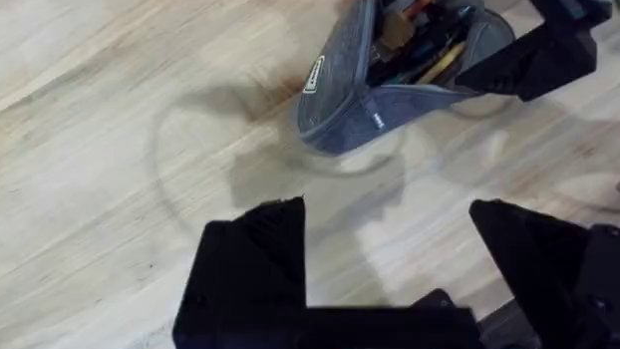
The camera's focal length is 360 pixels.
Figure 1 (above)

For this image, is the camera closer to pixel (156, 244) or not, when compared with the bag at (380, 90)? no
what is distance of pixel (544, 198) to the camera 45.2 cm
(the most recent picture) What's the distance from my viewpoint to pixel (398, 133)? 41.7 cm
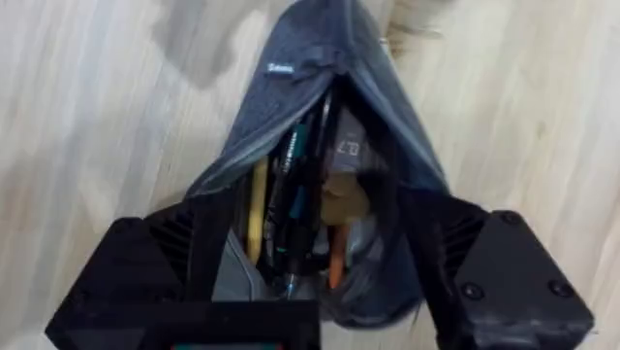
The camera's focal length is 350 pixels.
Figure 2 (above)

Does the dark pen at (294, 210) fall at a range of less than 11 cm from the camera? no
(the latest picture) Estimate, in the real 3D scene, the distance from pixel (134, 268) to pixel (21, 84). 21.6 cm
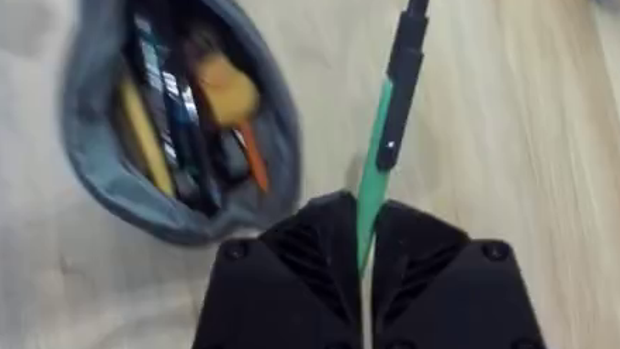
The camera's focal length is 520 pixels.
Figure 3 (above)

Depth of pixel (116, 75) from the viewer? 32.5 cm
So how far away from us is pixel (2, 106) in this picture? 36.2 cm
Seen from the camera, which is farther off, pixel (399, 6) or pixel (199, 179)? pixel (399, 6)
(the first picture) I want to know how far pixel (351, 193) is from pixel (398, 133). 8.8 cm
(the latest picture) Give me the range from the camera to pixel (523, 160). 40.2 cm
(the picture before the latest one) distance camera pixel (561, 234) 29.2 cm
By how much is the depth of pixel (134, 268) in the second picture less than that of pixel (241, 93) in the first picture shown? 24.8 cm
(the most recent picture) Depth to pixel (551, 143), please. 40.6 cm
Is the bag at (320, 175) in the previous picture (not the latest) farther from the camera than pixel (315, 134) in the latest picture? no
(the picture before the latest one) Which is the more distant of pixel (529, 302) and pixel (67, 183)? pixel (67, 183)
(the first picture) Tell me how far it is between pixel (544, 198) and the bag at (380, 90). 28.5 cm
